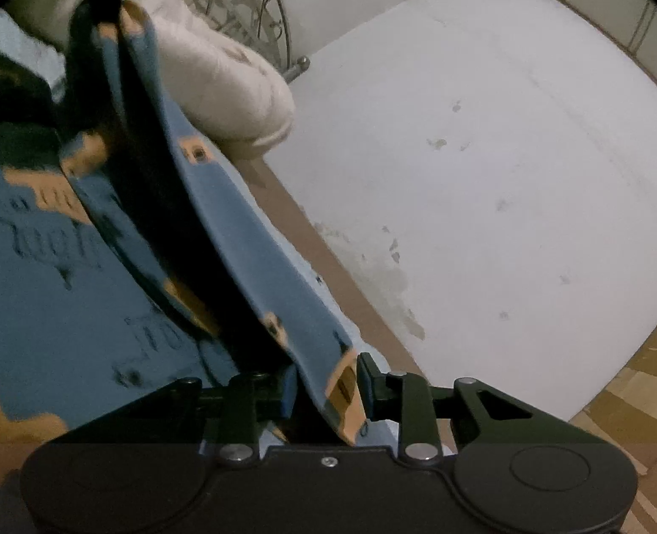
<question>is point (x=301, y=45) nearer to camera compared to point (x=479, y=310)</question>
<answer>No.</answer>
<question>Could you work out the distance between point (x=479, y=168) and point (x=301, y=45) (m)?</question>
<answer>Measured in 3D, the distance from point (x=479, y=168) to point (x=301, y=45) is 1.21 m.</answer>
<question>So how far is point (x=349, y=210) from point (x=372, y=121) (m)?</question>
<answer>From point (x=349, y=210) to point (x=372, y=121) it is 0.49 m.</answer>
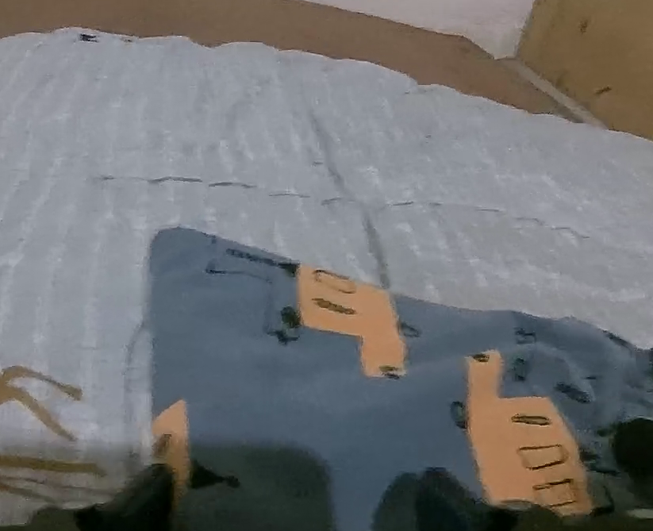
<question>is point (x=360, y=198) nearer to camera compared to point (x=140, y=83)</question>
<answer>Yes.</answer>
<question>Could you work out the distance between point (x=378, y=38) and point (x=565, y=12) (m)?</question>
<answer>Measured in 3D, the distance from point (x=378, y=38) to point (x=565, y=12) is 0.55 m.</answer>
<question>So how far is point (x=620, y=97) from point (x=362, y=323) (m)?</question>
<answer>From point (x=620, y=97) to point (x=362, y=323) it is 1.16 m.</answer>
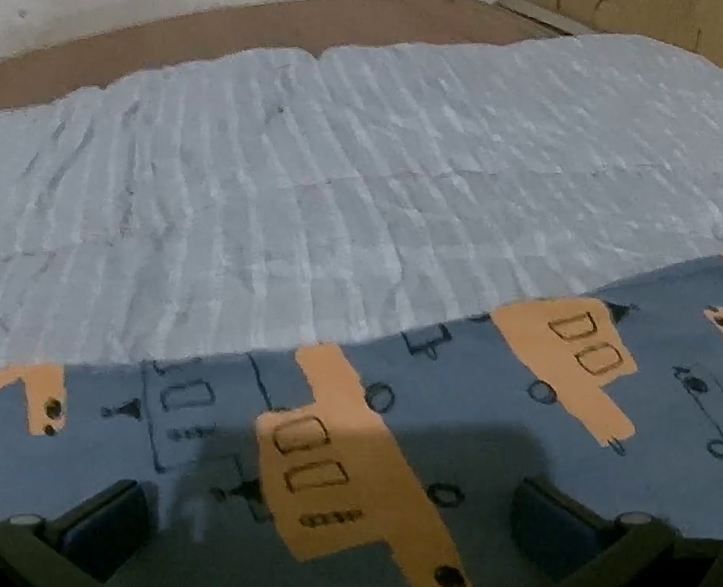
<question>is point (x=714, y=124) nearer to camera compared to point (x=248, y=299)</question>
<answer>No.</answer>
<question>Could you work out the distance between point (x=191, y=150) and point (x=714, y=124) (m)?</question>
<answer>Measured in 3D, the distance from point (x=191, y=150) to point (x=714, y=124) is 0.40 m.</answer>
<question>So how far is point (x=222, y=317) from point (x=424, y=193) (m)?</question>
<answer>From point (x=222, y=317) to point (x=424, y=193) it is 0.13 m.</answer>
